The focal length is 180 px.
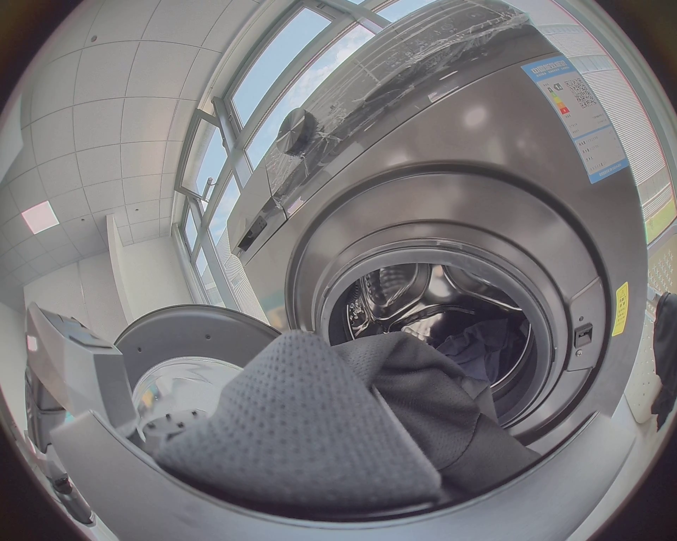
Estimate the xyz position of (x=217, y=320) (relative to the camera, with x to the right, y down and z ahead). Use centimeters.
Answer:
(-19.5, 8.1, 25.3)

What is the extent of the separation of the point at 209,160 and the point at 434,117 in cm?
274.3

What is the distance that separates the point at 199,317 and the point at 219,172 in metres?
2.207

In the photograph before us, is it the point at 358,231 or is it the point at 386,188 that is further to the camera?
the point at 358,231

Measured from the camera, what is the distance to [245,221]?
29.6cm

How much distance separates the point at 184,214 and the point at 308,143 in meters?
4.113

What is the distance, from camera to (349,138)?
0.157 m

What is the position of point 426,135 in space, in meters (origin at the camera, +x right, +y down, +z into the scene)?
(0.073, -0.113, 0.122)

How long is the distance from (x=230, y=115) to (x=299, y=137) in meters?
2.164

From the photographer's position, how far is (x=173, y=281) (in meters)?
2.809

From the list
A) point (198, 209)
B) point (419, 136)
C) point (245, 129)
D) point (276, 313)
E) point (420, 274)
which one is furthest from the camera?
point (198, 209)

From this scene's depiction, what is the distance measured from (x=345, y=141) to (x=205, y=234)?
2.985 metres

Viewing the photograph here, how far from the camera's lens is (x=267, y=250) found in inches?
11.59

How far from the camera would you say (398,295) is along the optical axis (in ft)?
1.659

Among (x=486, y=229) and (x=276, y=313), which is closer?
(x=486, y=229)

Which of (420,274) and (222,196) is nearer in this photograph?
(420,274)

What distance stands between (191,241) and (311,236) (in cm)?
398.1

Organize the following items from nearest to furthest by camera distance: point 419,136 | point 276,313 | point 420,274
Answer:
point 419,136 → point 276,313 → point 420,274

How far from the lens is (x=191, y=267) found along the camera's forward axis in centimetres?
306.4

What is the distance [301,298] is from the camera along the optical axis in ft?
0.965

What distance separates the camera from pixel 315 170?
0.627 feet

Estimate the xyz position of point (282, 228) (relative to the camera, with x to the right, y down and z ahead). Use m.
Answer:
(-0.082, -0.060, 0.256)

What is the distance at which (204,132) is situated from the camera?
1.548 meters
